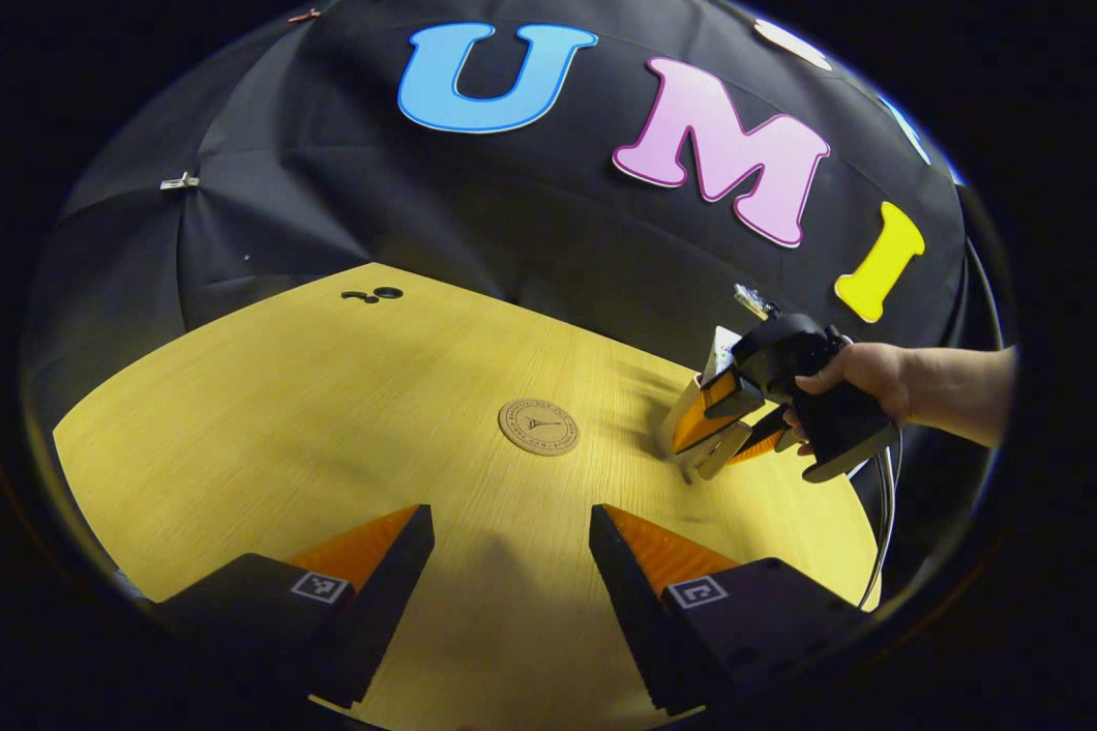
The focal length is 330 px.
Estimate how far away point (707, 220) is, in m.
0.419
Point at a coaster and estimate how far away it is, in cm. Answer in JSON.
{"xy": [537, 428], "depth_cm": 33.0}
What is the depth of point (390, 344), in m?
0.395
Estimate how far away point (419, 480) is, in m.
0.237
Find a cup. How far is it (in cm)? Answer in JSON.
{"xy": [672, 424], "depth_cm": 34.1}
